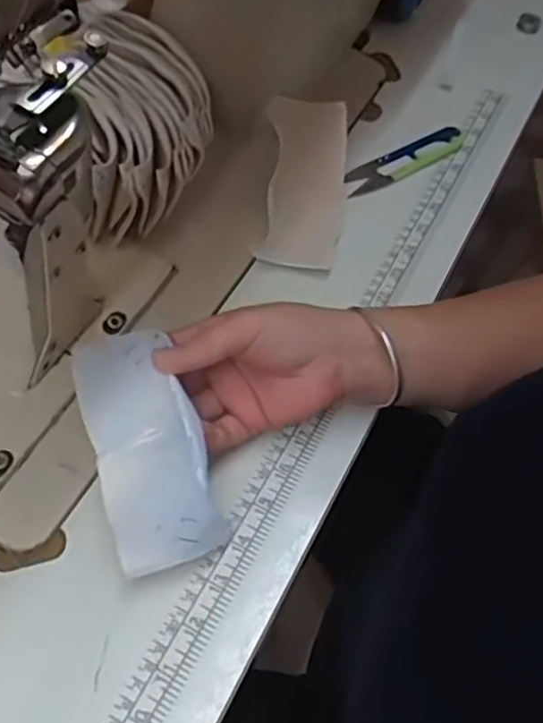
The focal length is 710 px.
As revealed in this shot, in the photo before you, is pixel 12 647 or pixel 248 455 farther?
pixel 248 455

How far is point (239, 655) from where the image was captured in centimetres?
38.2

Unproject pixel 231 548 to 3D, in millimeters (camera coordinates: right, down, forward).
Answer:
(-23, 107, 410)

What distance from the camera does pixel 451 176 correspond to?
1.853ft

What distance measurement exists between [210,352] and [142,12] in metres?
0.27

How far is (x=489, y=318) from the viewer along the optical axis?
0.42 metres

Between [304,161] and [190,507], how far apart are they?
0.941 ft

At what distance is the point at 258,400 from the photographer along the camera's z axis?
41.8 cm

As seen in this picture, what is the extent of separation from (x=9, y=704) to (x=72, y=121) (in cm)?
29.5

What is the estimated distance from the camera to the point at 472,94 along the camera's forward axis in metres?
0.61

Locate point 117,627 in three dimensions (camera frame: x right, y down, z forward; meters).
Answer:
(-0.083, 0.142, 0.386)

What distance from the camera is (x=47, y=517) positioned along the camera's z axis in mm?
411

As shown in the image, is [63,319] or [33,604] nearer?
[33,604]

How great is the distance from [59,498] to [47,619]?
66 mm

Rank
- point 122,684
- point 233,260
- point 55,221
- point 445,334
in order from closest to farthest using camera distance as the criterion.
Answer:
1. point 55,221
2. point 122,684
3. point 445,334
4. point 233,260

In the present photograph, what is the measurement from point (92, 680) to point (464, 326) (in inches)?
11.06

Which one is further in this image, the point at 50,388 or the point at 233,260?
the point at 233,260

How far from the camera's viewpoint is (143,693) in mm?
369

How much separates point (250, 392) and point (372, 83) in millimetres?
385

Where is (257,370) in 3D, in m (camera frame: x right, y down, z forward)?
(-0.008, 0.005, 0.405)

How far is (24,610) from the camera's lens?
1.275 ft

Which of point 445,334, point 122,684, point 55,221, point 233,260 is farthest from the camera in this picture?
point 233,260

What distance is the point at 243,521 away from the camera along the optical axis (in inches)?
16.48
